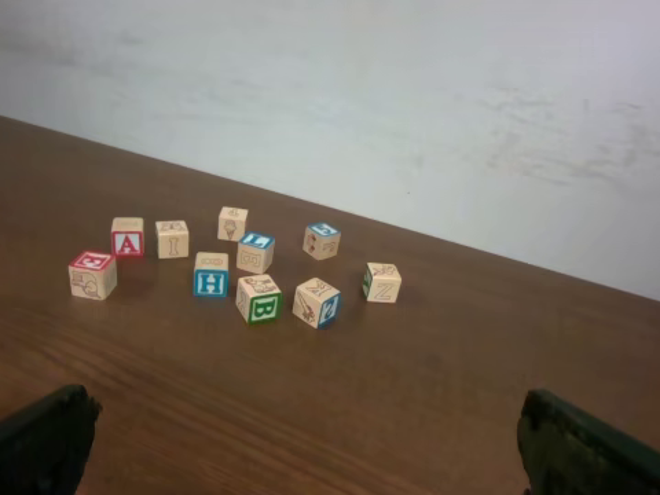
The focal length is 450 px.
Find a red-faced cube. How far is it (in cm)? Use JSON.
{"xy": [129, 246], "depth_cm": 45.5}
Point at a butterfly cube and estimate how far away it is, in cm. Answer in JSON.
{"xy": [318, 296], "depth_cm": 39.4}
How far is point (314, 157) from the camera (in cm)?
63.4
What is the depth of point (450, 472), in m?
0.29
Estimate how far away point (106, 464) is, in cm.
26.3
